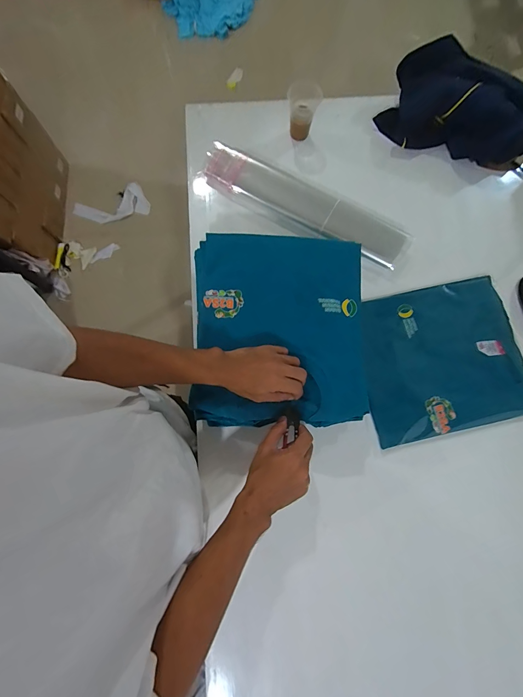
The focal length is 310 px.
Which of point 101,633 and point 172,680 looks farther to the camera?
point 172,680

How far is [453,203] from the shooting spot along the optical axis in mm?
690

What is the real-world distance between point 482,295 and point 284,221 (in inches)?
17.26

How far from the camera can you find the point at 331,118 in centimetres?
72.2

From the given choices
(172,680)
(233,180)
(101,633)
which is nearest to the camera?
(101,633)

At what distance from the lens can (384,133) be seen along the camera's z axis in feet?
2.350

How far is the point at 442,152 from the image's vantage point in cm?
71.0

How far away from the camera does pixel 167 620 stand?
0.353 meters

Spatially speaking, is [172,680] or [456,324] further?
[456,324]

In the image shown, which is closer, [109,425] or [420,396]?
[109,425]

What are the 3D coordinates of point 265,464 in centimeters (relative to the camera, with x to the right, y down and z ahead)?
(0.6, 16.7, 45.1)

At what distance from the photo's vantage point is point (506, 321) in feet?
2.111

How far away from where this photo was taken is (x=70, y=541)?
0.252m

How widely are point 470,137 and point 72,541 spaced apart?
3.163 ft

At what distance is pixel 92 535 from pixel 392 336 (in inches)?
22.17

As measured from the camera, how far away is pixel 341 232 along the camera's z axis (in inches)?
25.39

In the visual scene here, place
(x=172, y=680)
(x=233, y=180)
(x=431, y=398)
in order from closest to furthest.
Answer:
(x=172, y=680) → (x=431, y=398) → (x=233, y=180)

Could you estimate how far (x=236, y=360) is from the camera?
1.591 ft

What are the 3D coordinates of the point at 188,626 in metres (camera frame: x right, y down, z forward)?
(-0.082, 0.313, 0.354)

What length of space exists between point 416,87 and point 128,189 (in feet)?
4.808

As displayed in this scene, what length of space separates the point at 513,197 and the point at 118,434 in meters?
0.913

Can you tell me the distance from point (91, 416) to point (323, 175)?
2.228ft

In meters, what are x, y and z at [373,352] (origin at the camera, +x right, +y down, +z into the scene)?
(0.216, 0.008, 0.608)
